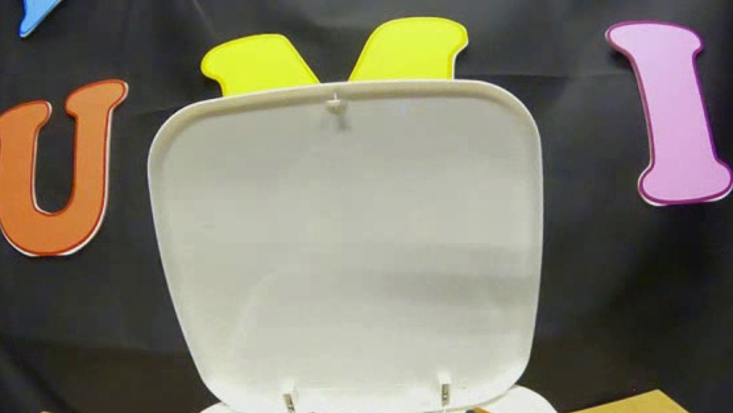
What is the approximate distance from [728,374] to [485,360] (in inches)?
22.49

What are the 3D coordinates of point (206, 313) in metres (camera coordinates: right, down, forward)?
(-0.080, 0.058, 0.192)

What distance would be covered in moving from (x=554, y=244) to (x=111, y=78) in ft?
2.227

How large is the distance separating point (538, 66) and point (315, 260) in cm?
47.8

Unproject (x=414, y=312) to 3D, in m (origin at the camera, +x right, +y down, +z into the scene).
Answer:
(0.022, 0.056, 0.190)

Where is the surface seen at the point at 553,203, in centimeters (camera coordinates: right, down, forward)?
(24.8, -0.8, 52.4)

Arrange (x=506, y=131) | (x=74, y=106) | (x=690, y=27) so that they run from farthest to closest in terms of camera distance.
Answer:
(x=74, y=106) → (x=690, y=27) → (x=506, y=131)

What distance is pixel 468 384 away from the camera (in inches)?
7.68

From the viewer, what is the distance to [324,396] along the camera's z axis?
7.80 inches

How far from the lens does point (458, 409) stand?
0.639ft

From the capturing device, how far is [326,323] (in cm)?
19.2

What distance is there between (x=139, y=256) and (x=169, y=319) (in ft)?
0.330

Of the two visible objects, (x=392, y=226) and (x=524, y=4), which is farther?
(x=524, y=4)

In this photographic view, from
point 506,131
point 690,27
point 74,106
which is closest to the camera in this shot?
point 506,131

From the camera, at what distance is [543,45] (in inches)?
20.20

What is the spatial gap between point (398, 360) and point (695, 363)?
0.559 m

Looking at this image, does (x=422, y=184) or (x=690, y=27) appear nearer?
(x=422, y=184)

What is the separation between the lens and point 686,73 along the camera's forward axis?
1.419ft

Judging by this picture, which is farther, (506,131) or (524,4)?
(524,4)

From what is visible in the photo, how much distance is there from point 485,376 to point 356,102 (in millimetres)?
164

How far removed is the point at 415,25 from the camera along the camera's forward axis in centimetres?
49.6

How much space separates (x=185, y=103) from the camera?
49.8 centimetres

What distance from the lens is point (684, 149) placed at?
1.448 ft
